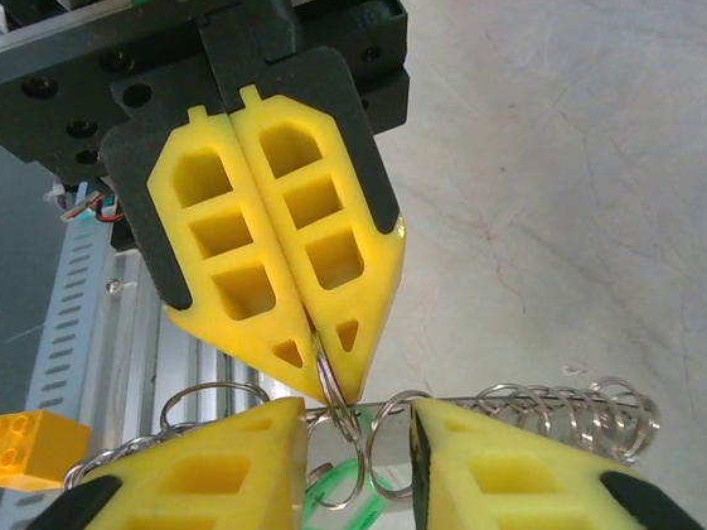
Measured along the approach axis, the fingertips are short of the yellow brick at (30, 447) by 10.5 centimetres.
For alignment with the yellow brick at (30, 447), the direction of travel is left.
